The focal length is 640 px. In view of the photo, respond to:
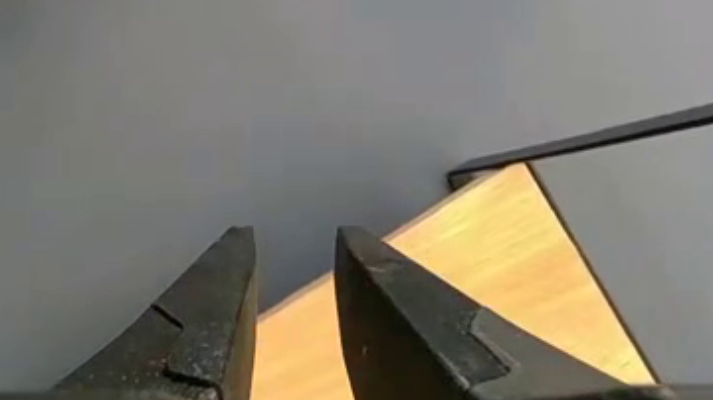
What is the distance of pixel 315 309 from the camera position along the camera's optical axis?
21.5 centimetres

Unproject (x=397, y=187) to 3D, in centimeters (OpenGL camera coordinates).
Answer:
(1.5, 0.6, -27.0)

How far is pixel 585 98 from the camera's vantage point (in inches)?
11.61

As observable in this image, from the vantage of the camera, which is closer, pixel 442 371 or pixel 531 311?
pixel 442 371

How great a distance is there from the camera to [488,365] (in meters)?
0.07

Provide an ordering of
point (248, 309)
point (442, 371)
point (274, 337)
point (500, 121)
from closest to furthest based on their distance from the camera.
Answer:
point (442, 371)
point (248, 309)
point (274, 337)
point (500, 121)

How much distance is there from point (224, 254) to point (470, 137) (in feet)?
0.66

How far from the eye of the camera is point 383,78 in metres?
0.27

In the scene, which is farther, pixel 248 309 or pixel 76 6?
pixel 76 6

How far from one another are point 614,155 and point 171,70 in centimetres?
19.2

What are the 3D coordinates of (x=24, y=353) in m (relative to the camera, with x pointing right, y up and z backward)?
(-0.123, -0.058, -0.228)

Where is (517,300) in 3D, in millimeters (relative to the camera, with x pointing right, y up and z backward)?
(53, -33, -233)

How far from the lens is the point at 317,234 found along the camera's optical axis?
0.854 feet

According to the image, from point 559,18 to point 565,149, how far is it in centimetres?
11.5

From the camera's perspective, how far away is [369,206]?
0.27m

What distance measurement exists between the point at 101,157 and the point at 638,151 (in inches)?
8.92

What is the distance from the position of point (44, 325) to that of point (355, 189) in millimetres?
131

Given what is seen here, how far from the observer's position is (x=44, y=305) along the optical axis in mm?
231

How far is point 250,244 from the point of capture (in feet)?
0.32

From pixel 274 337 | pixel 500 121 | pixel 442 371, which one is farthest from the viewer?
pixel 500 121

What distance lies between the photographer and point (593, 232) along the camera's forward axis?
293 mm

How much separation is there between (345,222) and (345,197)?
0.01m

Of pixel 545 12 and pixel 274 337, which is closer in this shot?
pixel 274 337
